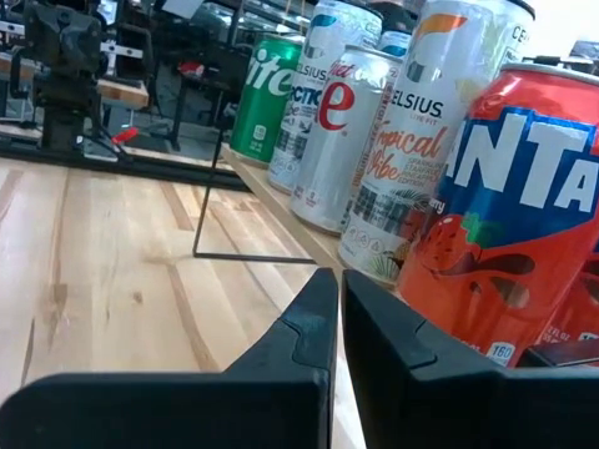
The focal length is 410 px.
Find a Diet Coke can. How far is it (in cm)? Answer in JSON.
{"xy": [362, 72], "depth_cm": 24.3}
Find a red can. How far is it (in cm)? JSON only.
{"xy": [544, 157], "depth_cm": 13.6}
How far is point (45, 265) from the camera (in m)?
0.393
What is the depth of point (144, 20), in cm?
51.0
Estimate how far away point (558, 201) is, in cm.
13.6
